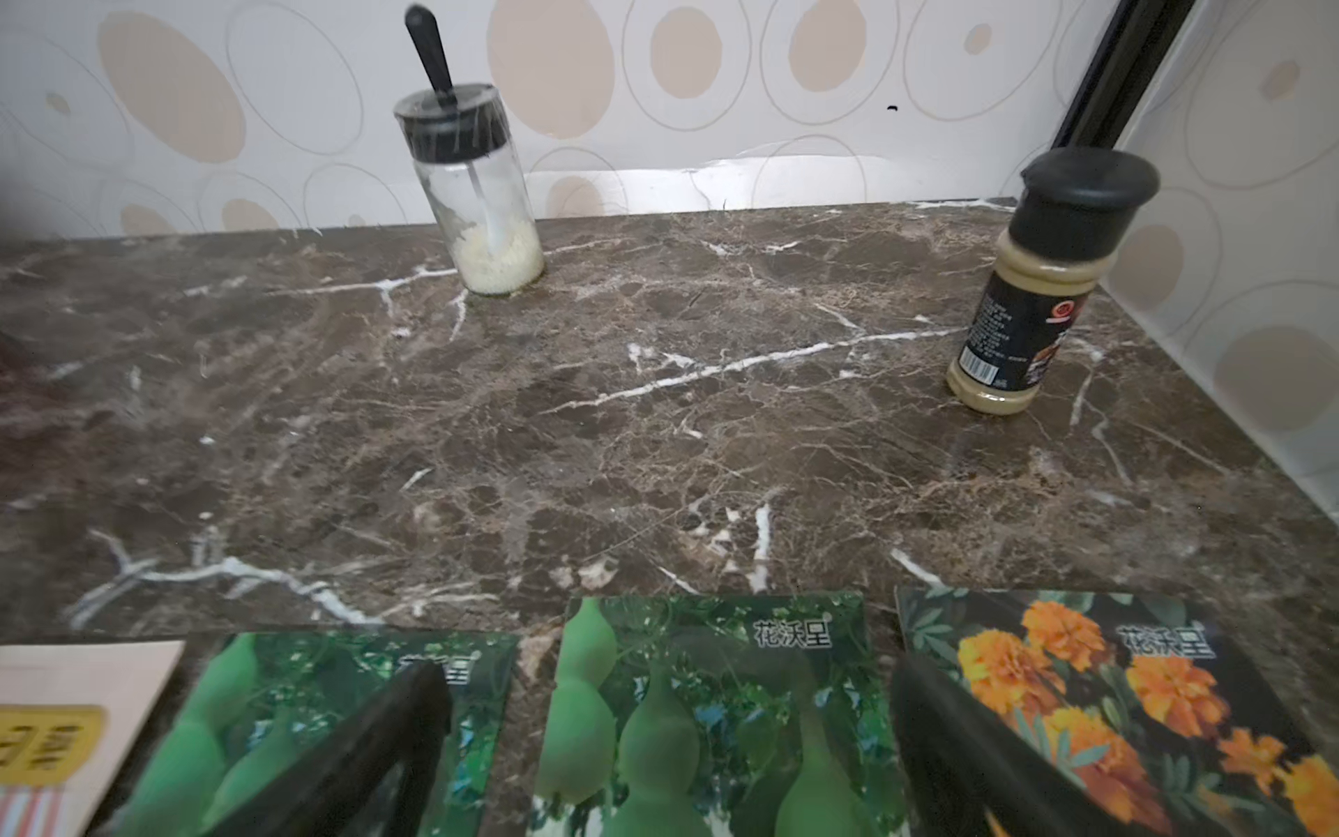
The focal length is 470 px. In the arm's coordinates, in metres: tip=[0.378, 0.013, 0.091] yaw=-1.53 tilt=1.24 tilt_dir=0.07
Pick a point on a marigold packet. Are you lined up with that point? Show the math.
Marigold packet: at (1109, 697)
Going straight down, the gripper lands at: (684, 764)
Error right in the image: about 0.143 m
Error up in the image: about 0.018 m
Image right, in the arm's axes = (cos(yaw), sin(yaw)) = (cos(-1.53), sin(-1.53)) = (0.041, -0.999)
Image up, in the arm's axes = (-sin(yaw), cos(yaw)) = (0.999, 0.041)
Move = error right * image right + error up * image up = 0.143 * (0.041, -0.999) + 0.018 * (0.999, 0.041) = (0.024, -0.142) m
Target = tip + move = (0.378, 0.013) + (0.024, -0.142) = (0.402, -0.129) m
Length of the move = sqrt(0.024^2 + (-0.142)^2) = 0.144 m
Lined up (within 0.02 m)? 0.144 >= 0.02, so no
